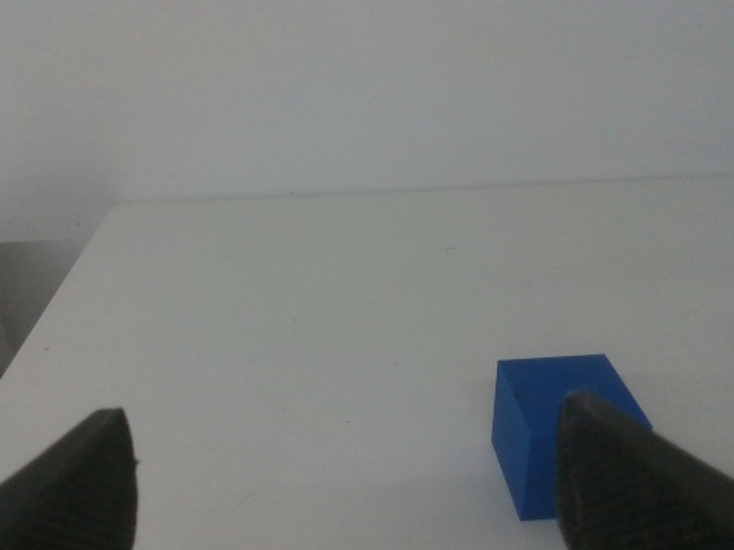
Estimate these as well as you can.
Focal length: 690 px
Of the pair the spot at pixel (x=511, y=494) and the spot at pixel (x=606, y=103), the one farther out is the spot at pixel (x=606, y=103).
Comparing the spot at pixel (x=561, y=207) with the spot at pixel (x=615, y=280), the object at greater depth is the spot at pixel (x=561, y=207).
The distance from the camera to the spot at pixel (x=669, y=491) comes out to 8.5 cm.
